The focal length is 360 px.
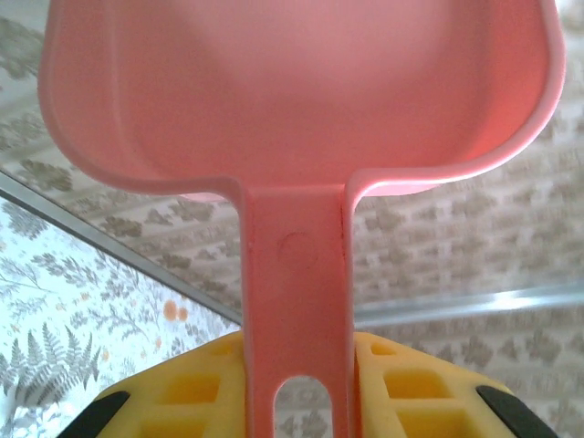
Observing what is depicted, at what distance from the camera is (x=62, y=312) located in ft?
1.58

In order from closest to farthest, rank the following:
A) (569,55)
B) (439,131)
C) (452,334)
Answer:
1. (439,131)
2. (569,55)
3. (452,334)

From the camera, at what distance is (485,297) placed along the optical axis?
86.2cm

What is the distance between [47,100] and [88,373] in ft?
1.75

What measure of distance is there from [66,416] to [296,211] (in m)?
0.55

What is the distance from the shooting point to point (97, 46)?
111 millimetres

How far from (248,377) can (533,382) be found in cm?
91.5

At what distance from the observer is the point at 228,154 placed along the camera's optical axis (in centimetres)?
12.0

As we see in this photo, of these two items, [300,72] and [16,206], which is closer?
[300,72]

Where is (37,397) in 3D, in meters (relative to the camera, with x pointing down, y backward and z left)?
(0.217, -0.431, 0.315)

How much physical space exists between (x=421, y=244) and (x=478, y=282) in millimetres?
265

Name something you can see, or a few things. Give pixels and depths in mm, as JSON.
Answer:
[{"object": "pink plastic dustpan", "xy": [292, 82], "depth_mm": 121}]

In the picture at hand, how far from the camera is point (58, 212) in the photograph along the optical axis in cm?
51.1

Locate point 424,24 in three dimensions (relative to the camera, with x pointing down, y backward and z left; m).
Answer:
(-0.065, -0.118, -0.043)

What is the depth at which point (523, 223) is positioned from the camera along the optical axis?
23.14 inches

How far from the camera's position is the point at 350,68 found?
0.12m

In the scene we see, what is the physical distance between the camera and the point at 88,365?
0.50 metres

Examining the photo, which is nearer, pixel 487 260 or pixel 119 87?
pixel 119 87
